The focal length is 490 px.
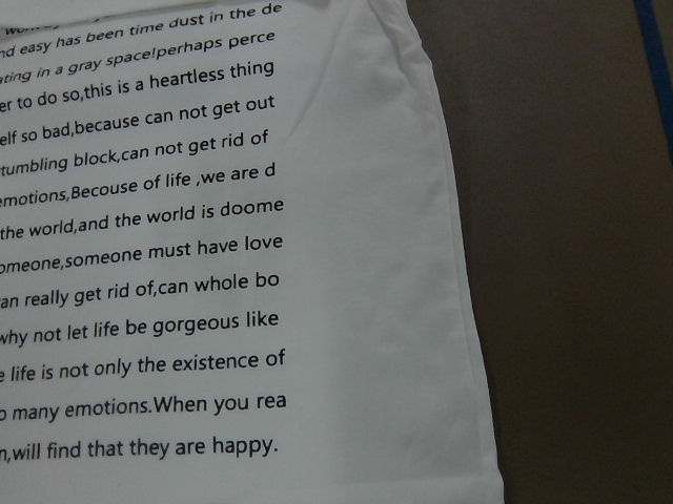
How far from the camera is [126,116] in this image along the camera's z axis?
31.8cm

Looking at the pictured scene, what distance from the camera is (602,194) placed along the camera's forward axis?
264 mm

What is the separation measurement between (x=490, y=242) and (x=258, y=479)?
0.178 meters

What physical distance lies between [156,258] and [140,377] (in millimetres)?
70

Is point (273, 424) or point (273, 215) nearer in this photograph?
point (273, 424)

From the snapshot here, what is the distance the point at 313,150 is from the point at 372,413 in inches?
6.08

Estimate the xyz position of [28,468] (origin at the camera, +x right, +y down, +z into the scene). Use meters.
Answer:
(-0.176, 0.125, 0.276)

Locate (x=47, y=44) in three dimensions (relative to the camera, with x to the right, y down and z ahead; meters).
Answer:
(-0.204, -0.145, 0.341)

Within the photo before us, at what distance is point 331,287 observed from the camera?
0.274 m

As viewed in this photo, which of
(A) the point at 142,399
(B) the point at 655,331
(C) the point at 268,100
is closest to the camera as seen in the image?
(B) the point at 655,331

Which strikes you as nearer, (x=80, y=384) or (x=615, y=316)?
(x=615, y=316)

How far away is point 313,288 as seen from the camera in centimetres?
27.5

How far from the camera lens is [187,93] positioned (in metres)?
0.315

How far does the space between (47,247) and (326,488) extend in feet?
0.731

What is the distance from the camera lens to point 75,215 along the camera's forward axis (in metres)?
0.307

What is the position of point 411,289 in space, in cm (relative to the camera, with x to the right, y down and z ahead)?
(4.0, 2.1, 26.7)

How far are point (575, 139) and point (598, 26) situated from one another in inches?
2.89

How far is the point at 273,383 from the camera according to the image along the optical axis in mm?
267

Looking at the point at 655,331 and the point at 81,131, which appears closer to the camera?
the point at 655,331

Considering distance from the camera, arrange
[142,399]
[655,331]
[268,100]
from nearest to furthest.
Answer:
[655,331] → [142,399] → [268,100]

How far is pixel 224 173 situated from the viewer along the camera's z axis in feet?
0.982

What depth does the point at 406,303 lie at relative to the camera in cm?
26.5

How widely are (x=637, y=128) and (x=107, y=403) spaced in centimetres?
33.6
